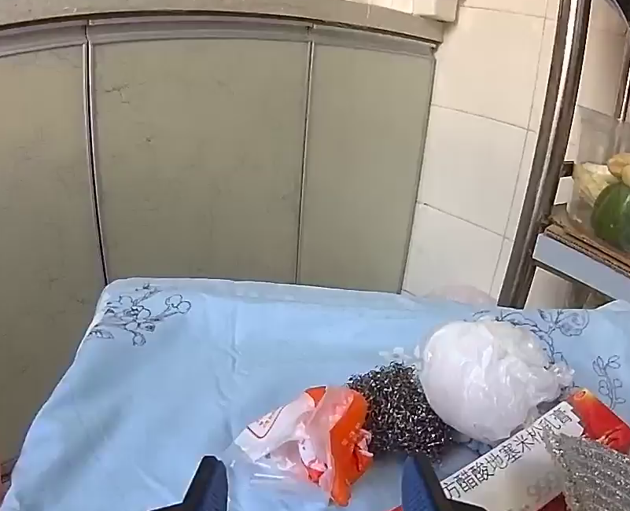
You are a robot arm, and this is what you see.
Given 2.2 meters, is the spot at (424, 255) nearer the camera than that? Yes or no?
yes
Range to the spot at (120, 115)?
about 0.635 meters
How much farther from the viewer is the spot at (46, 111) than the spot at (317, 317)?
about 0.194 meters
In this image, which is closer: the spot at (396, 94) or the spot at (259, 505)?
the spot at (259, 505)
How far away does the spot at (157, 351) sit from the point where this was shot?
about 0.314 meters
